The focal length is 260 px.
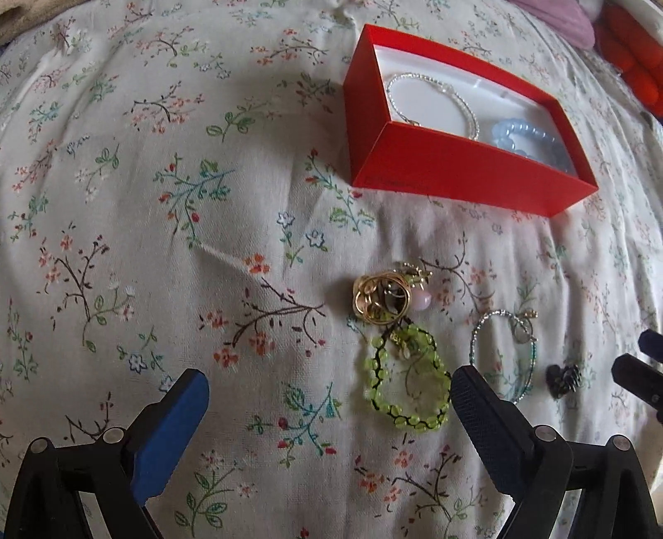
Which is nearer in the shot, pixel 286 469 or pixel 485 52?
pixel 286 469

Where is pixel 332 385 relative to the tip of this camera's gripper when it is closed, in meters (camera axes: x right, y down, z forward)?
(0.000, 0.015, 0.005)

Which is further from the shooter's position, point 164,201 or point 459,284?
point 459,284

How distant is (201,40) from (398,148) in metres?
0.196

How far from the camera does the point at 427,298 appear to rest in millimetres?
159

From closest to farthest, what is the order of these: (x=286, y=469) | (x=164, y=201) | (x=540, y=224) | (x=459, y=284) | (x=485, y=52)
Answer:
(x=286, y=469)
(x=164, y=201)
(x=459, y=284)
(x=540, y=224)
(x=485, y=52)

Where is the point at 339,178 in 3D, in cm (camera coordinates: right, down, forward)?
(0.4, -5.6, 16.5)

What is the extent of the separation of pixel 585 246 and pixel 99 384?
35.7 cm

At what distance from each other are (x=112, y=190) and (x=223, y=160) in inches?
2.77

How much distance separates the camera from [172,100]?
15.7cm

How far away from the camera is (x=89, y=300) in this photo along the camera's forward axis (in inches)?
4.69

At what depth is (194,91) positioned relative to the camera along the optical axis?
0.162m

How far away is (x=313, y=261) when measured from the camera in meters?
0.149

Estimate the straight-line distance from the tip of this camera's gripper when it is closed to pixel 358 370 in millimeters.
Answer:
18

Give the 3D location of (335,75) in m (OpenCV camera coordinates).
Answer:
(0.003, -0.151, 0.189)

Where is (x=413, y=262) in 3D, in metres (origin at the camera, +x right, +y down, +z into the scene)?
(0.044, -0.009, 0.163)

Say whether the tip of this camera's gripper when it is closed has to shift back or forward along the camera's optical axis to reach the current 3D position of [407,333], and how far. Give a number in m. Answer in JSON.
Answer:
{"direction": "forward", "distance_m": 0.020}

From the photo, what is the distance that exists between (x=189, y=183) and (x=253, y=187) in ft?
0.120

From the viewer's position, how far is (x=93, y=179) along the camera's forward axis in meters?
0.137

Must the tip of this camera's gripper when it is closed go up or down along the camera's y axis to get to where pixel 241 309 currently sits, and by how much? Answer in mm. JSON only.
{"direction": "up", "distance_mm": 21}

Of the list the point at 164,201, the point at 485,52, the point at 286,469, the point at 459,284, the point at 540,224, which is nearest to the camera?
the point at 286,469

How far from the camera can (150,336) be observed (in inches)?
4.80

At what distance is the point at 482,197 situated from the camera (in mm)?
178

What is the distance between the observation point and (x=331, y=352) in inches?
5.49

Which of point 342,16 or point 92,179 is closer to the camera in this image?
point 92,179

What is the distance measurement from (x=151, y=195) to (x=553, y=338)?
271 mm

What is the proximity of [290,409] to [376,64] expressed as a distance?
175 millimetres
